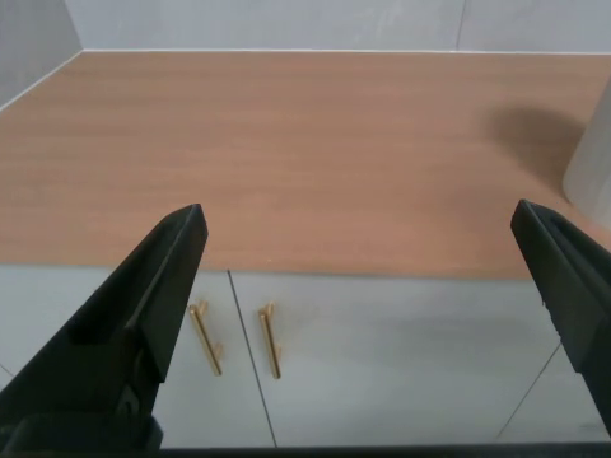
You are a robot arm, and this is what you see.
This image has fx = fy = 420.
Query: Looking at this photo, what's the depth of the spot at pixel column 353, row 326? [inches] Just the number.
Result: 20
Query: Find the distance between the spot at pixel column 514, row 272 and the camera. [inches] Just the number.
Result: 16
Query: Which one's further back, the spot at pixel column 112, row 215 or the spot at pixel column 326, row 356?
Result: spot at pixel column 326, row 356
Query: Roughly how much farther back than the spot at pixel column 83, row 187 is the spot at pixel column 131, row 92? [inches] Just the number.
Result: 9
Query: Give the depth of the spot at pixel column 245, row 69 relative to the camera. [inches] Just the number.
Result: 32
